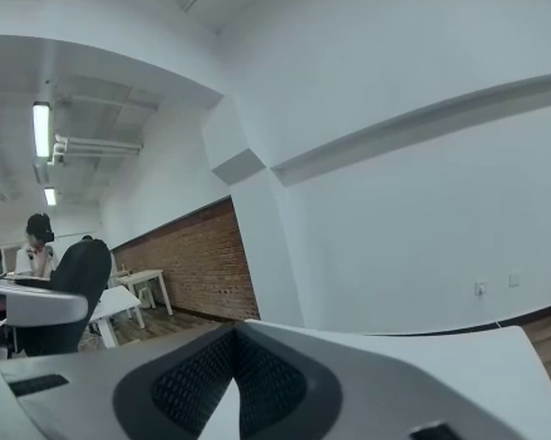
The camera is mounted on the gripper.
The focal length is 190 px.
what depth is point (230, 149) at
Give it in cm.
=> 119.0 cm
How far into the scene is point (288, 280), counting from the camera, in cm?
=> 128.4 cm
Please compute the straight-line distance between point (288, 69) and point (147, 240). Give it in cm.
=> 282.4 cm
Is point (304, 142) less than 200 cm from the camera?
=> Yes
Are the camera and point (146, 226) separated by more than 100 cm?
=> Yes
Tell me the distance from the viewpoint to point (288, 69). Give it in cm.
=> 108.0 cm
